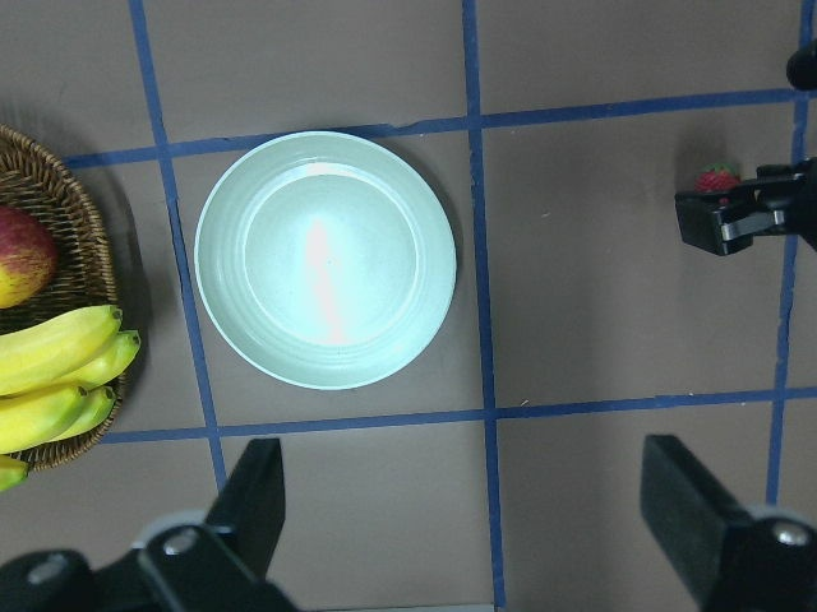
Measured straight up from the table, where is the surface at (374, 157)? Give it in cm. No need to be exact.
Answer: 2
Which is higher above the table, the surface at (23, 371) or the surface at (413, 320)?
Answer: surface at (23, 371)
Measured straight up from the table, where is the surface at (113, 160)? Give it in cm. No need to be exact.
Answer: 0
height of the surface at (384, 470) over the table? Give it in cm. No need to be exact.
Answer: 0
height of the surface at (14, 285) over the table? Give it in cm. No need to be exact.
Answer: 7
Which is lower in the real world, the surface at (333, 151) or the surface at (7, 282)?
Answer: surface at (333, 151)
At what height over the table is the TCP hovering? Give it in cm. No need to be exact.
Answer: 32
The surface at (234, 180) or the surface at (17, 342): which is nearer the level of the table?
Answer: surface at (234, 180)
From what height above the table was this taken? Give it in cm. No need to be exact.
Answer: 46
